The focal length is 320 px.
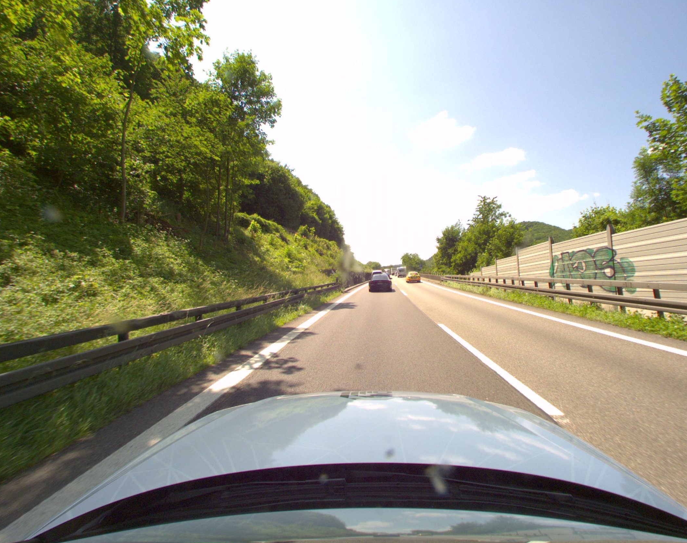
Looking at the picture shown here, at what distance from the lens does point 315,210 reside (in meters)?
77.6

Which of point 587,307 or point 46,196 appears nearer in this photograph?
point 587,307

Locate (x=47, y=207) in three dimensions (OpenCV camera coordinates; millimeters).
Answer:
(-11684, -2505, 13275)

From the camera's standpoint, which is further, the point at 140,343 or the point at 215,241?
the point at 215,241

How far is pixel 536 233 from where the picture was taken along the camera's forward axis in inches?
1085

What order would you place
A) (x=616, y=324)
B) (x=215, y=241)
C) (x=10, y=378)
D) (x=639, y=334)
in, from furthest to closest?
(x=215, y=241) > (x=616, y=324) > (x=639, y=334) > (x=10, y=378)

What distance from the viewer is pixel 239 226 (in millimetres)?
27112

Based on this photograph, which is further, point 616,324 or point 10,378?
point 616,324

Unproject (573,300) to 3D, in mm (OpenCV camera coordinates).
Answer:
(8740, 1097, 11418)

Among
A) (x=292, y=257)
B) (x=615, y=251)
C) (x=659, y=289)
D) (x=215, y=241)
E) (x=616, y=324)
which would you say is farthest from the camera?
(x=292, y=257)

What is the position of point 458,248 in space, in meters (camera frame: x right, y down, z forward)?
(16.87, -3.29, 44.69)

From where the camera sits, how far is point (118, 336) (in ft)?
15.0

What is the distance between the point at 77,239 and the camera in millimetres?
12111

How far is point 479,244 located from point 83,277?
44921mm

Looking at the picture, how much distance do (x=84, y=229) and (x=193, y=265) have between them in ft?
13.4

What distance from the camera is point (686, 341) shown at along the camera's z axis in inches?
245

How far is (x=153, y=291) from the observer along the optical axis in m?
10.9

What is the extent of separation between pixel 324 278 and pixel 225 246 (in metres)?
7.91

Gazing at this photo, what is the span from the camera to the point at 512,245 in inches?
1051

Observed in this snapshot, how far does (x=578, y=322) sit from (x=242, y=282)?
12.6 m

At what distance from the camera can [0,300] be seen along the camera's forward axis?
24.3 ft

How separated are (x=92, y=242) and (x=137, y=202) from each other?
507cm

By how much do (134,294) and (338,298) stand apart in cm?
1126
